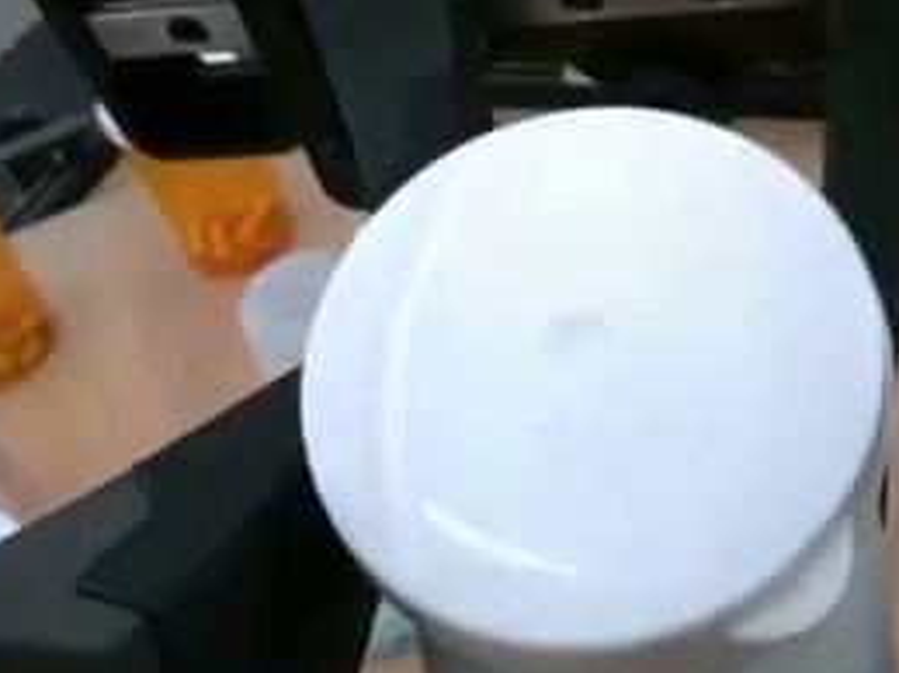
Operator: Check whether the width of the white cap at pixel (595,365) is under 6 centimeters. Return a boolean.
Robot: True
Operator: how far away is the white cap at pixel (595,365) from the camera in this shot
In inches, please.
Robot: Maybe 3.0 inches.
